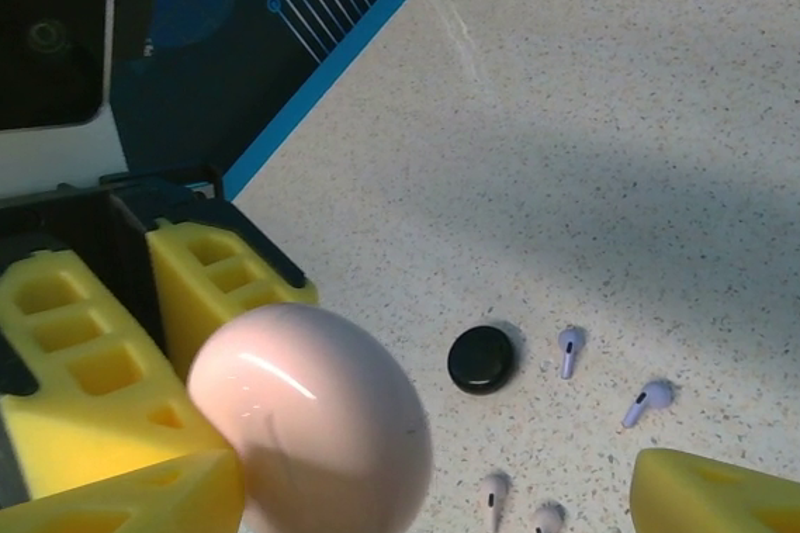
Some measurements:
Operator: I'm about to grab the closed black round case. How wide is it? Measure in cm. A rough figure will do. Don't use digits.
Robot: Five centimetres.
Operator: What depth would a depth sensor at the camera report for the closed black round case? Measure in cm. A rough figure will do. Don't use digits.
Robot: Thirty-seven centimetres.
